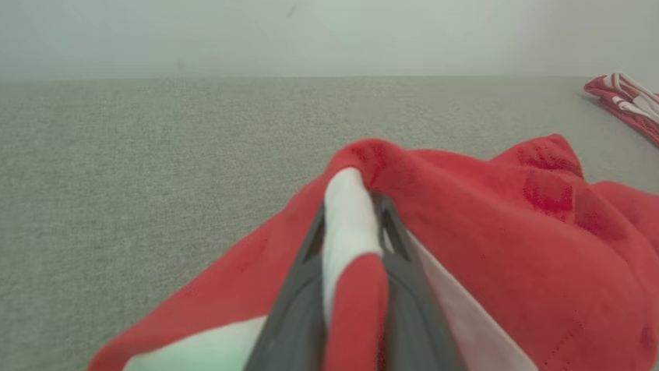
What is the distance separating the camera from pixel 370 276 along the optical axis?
7.3 centimetres

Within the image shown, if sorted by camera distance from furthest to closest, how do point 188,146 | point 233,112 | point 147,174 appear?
point 233,112, point 188,146, point 147,174

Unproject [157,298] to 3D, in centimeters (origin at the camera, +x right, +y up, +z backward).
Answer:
(-6.7, -4.4, -14.8)

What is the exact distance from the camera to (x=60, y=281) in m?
0.146

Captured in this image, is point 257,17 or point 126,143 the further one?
point 257,17

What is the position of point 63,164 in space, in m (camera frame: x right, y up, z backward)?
(-0.132, 0.010, -0.189)

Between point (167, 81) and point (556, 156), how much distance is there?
0.863 ft

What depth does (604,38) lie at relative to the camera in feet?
2.031

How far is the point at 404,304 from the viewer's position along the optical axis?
0.069 metres

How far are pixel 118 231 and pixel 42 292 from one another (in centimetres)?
3.6

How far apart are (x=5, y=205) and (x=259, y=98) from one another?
0.516ft

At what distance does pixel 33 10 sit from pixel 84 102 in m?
0.188

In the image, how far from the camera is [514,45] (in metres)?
0.562

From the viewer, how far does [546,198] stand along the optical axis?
177 mm

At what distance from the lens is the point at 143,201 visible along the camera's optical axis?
181mm

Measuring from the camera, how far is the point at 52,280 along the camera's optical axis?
0.145 m

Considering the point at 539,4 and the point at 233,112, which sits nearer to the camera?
the point at 233,112

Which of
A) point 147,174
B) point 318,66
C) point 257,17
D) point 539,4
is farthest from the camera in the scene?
point 539,4

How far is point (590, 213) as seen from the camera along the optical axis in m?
0.170

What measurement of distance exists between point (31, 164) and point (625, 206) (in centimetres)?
29.6

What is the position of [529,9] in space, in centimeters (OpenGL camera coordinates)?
(29.0, 25.6, -52.6)

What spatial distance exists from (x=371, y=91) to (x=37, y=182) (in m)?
0.231
